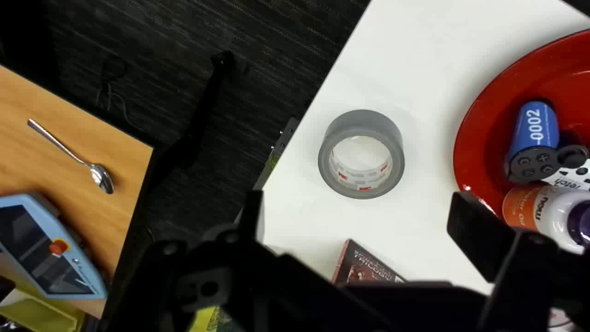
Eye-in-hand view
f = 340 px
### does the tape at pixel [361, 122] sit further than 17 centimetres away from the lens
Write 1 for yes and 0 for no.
1

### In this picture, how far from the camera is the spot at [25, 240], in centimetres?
approx. 71.9 centimetres

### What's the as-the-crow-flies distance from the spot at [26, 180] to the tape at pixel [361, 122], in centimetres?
approx. 68.7 centimetres

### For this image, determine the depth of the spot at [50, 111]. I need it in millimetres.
approx. 583 millimetres

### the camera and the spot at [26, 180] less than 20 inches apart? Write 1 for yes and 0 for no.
0

